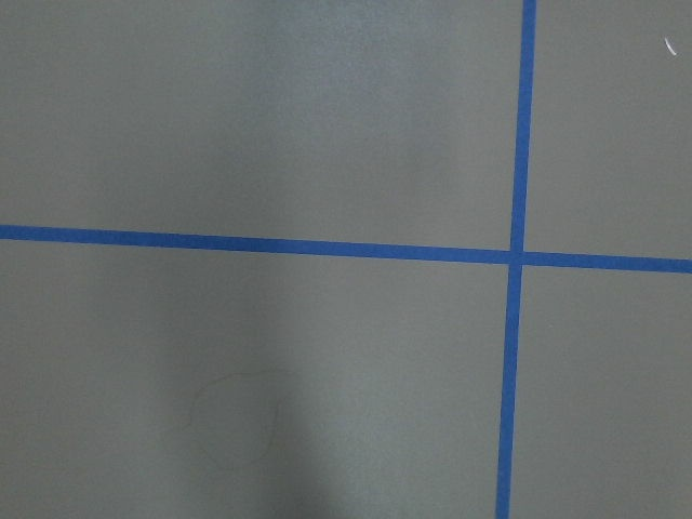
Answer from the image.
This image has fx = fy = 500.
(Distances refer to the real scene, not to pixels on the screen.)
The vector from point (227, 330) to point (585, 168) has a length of 28.7 centimeters.
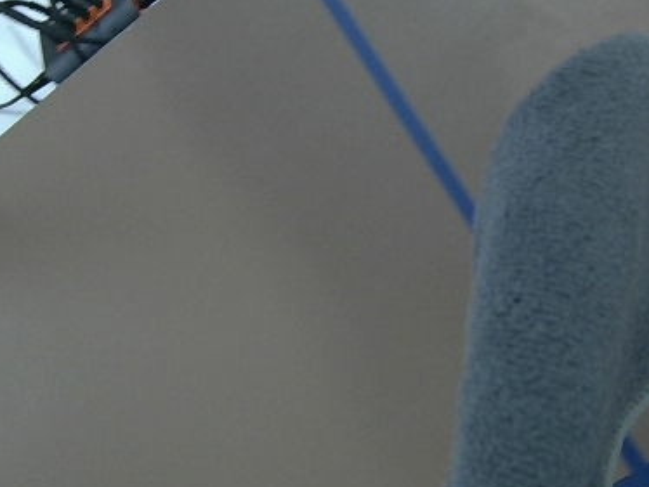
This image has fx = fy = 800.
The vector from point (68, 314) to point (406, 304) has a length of 23.6 centimeters.
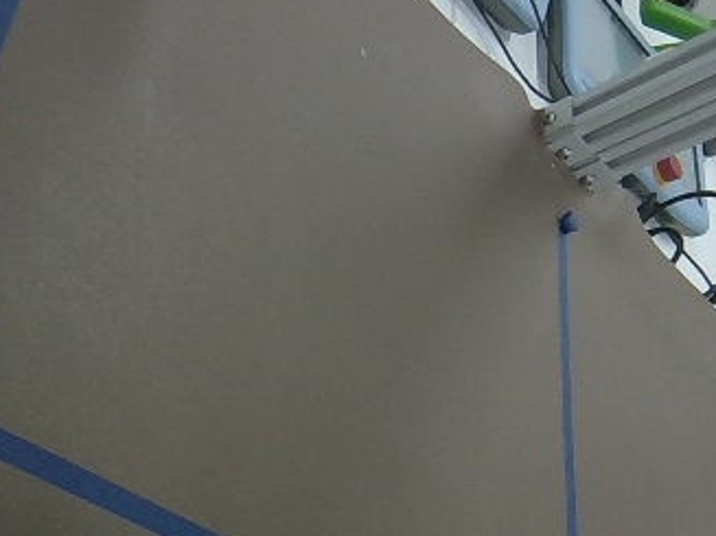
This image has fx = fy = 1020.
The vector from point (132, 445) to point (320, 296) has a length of 14.2 centimeters.
